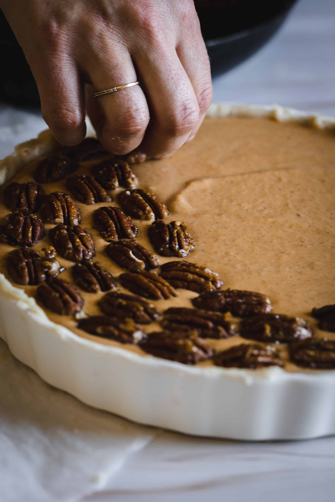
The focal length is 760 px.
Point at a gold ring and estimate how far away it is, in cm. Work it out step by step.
Location: (114, 89)
Edge pixels: (93, 95), (137, 82)
Size in the image = √((137 - 93)² + (95 - 82)²) = 46 px
True size ≈ 1.9 cm
Depth = focal length × true size / size in the image = 760 × 1.9 / 46 = 31.4 cm
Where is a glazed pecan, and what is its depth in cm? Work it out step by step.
Location: (234, 302)
Edge pixels: (192, 299), (270, 304)
Size in the image = √((270 - 192)² + (304 - 299)²) = 78 px
True size ≈ 3.0 cm
Depth = focal length × true size / size in the image = 760 × 3.0 / 78 = 29.2 cm
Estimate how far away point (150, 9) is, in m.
0.315
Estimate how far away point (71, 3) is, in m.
0.305
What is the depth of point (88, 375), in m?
0.273
